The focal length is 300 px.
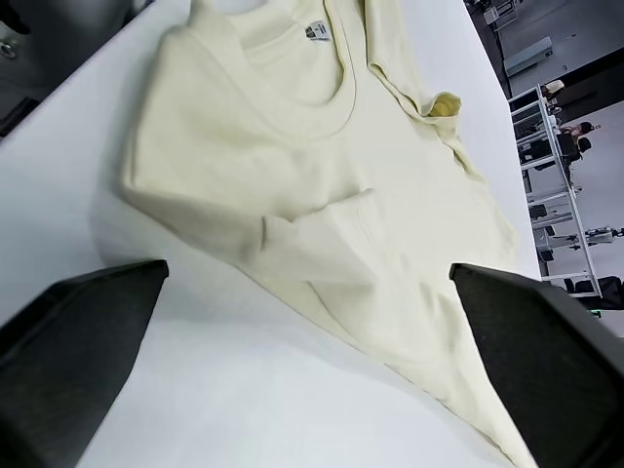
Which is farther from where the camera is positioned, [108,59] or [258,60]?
[258,60]

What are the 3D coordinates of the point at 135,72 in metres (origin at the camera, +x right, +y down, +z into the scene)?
(-0.068, -0.069, 0.114)

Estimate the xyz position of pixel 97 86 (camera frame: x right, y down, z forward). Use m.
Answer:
(-0.076, -0.059, 0.104)

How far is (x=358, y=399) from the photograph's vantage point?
6.17 inches

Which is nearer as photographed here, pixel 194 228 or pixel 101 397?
pixel 101 397

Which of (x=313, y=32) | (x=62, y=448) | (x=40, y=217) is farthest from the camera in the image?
(x=313, y=32)

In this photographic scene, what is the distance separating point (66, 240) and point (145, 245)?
0.83 inches

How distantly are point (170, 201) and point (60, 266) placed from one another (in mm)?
37

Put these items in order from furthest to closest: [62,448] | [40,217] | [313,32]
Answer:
[313,32] > [40,217] > [62,448]

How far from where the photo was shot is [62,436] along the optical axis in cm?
5.7

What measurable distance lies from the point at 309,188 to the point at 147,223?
0.079m

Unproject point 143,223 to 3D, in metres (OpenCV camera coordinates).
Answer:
(-0.058, -0.010, 0.103)

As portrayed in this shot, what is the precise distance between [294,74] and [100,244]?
135mm

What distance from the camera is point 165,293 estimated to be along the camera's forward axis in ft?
0.337

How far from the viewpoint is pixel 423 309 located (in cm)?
20.9

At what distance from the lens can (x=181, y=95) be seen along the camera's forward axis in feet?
0.370

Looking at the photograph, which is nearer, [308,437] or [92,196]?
[92,196]

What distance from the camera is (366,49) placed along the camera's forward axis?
0.245 meters

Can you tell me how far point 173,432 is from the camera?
0.311 ft

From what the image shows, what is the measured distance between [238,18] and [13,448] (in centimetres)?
17.7

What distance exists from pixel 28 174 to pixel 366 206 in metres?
0.150

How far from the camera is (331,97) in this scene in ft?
0.617

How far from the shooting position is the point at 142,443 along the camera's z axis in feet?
0.290
